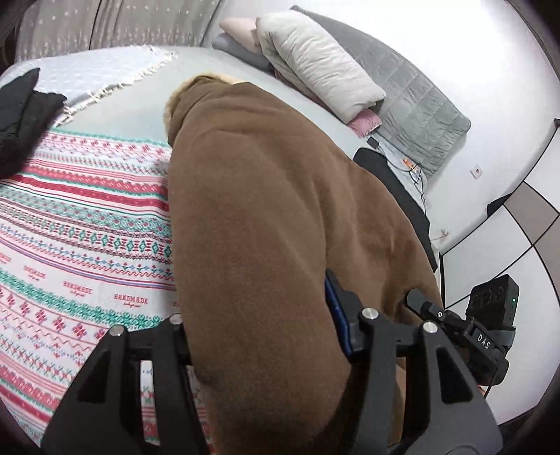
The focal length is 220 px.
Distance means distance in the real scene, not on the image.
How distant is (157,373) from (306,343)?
49 mm

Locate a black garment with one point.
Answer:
(21, 116)

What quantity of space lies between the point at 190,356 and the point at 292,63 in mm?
1385

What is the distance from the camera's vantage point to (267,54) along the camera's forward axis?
40.48 inches

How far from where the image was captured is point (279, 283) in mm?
73

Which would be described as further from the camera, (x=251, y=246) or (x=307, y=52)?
(x=307, y=52)

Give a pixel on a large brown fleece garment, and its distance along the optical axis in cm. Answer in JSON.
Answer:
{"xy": [266, 217], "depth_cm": 8.6}

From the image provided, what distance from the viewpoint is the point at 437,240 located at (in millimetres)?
1538

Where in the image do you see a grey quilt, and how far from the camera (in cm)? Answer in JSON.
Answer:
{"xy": [420, 102], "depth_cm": 109.0}

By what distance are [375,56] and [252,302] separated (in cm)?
182.5

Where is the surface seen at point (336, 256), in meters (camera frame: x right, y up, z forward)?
(0.037, -0.018, 0.125)

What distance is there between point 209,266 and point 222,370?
0.04 metres

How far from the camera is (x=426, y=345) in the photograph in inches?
2.12

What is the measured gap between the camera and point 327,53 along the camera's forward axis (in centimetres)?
96.0

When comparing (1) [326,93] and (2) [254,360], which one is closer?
(2) [254,360]

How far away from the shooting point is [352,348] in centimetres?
6.5

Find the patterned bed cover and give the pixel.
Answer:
[77, 224]

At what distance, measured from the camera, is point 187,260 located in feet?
0.26

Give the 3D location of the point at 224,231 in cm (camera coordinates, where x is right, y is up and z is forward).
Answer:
(-1.9, -0.2, 8.1)

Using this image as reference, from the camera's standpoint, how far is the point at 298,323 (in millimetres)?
66

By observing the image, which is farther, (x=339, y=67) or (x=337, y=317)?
(x=339, y=67)
